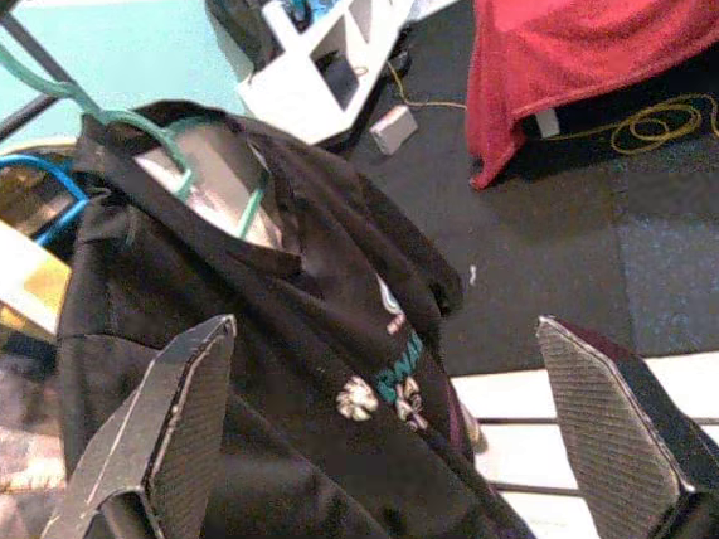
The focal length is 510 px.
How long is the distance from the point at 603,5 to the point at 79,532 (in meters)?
1.281

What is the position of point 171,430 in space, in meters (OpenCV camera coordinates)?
(-0.029, 0.025, 0.078)

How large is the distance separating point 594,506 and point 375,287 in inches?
14.60

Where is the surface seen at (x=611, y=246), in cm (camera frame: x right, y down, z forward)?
(55.3, -5.1, 113.3)

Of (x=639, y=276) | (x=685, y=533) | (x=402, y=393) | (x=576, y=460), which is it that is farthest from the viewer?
(x=639, y=276)

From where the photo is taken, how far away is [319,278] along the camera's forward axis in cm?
40.9

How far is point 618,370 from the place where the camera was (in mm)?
88

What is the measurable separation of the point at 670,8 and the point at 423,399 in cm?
102.1

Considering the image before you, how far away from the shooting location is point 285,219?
1.356ft

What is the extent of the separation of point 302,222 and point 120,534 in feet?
1.180

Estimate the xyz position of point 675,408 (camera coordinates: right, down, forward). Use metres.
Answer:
(0.050, 0.022, 0.081)

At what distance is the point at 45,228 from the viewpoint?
31.1 cm

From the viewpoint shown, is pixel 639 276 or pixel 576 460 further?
pixel 639 276

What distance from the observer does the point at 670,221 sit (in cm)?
109.2

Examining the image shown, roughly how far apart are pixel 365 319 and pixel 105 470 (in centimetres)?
35.4

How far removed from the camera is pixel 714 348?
0.894 m

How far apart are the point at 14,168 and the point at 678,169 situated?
4.216 feet

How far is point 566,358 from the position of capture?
4.10 inches

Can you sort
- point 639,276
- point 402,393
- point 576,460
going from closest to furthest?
point 576,460
point 402,393
point 639,276

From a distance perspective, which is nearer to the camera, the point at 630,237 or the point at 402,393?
the point at 402,393

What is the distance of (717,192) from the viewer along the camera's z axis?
1.079 metres

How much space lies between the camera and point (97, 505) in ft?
0.216

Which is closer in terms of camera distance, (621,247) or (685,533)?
(685,533)
